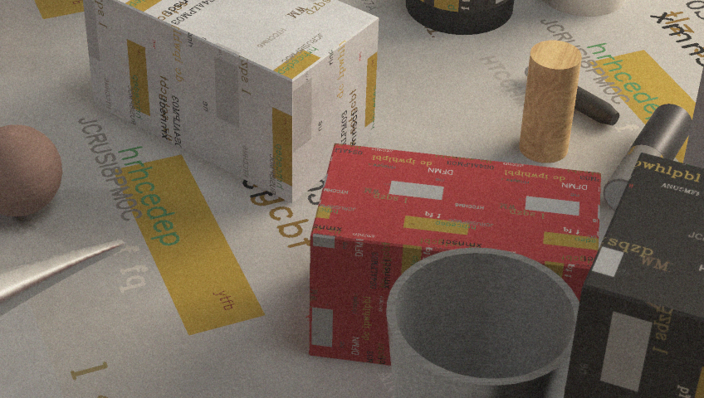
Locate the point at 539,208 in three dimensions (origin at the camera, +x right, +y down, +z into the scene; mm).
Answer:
(76, 4, 619)

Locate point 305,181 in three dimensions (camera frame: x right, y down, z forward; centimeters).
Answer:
(-2.2, -0.9, 72.5)

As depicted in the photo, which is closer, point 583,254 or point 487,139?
point 583,254

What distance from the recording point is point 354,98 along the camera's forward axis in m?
0.732

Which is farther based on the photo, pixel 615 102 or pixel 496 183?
pixel 615 102

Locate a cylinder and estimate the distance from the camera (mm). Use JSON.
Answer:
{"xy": [550, 100], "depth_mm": 729}

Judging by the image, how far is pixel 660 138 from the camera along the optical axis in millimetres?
738

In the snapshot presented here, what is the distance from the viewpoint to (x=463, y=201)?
0.621 metres

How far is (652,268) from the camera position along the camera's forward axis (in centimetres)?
41.7

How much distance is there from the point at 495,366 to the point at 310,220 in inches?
6.42

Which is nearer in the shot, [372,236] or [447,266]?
[447,266]

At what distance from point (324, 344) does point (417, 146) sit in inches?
6.14

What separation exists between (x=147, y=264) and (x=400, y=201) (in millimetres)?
135

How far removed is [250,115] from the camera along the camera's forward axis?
70.9 centimetres

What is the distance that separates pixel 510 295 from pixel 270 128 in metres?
0.186

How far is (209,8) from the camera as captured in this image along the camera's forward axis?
721 millimetres

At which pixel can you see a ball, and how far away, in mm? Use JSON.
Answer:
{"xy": [26, 170], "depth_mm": 686}

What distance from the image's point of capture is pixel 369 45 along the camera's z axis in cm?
72.3

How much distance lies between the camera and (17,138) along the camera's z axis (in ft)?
2.262
